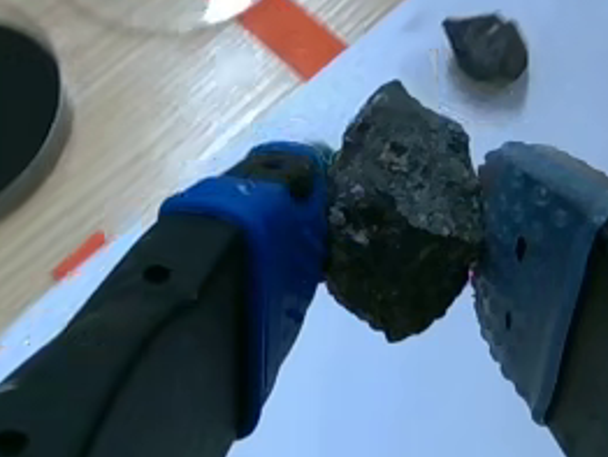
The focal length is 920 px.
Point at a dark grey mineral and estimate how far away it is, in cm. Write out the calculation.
Pixel: (400, 196)
Edge pixels: (329, 209), (480, 213)
Apparent size = sqrt((480 - 329)^2 + (213 - 209)^2) = 151 px
True size: about 2.2 cm
Distance = focal length * true size / apparent size = 920 * 2.2 / 151 = 13.4 cm
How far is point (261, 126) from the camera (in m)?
0.287
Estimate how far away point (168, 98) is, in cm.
29.3
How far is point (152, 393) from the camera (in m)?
0.088
